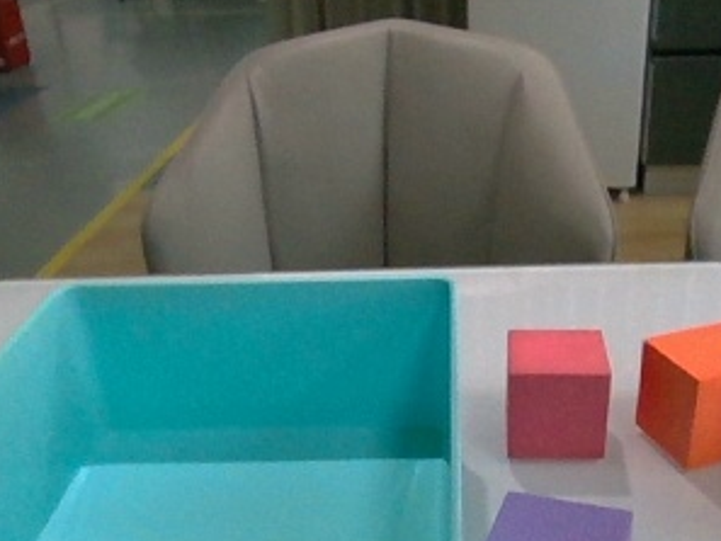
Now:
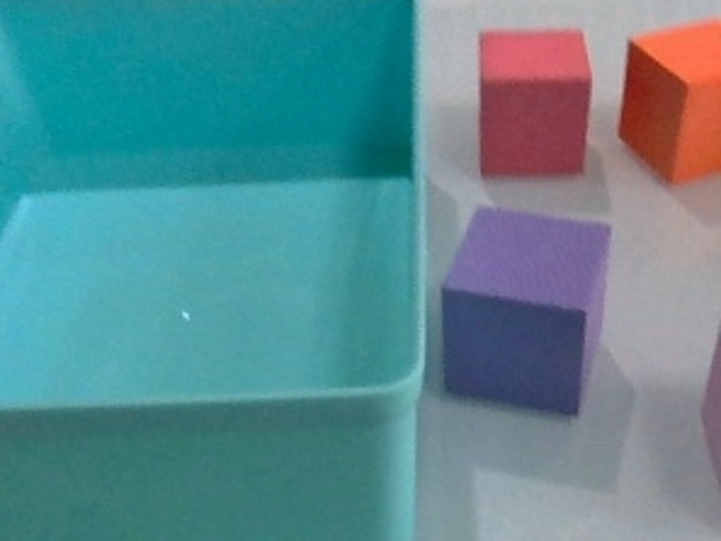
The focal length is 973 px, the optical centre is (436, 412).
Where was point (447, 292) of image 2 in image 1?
out of view
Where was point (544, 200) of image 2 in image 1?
[568, 482]
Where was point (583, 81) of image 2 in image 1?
[603, 375]
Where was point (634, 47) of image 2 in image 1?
[649, 346]
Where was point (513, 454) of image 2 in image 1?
out of view
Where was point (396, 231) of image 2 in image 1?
[428, 509]
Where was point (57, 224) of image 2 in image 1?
[110, 494]
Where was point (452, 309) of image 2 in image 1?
out of view
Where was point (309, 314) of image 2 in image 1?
out of view
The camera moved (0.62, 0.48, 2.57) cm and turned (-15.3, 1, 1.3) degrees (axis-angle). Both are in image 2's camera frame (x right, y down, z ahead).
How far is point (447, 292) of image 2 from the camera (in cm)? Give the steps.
Match in image 1: out of view, so can't triangulate
Depth ≈ 37.5 cm
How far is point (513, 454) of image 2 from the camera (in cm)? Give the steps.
Match in image 1: out of view, so can't triangulate
Depth ≈ 39.7 cm
